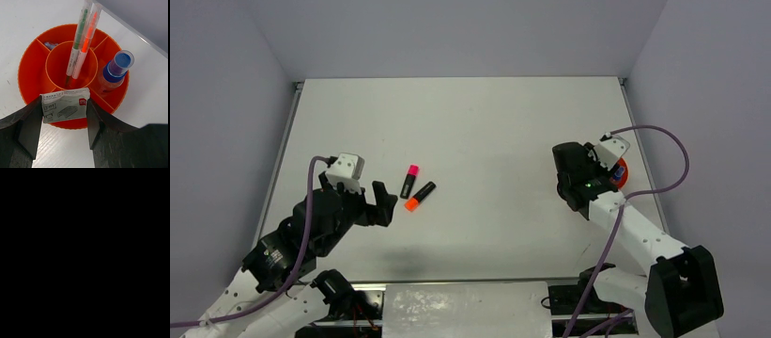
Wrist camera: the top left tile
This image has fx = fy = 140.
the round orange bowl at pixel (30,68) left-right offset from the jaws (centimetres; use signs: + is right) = -6
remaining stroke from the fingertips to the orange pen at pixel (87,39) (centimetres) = 6
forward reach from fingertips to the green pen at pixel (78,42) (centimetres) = 6
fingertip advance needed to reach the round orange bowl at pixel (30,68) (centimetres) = 7
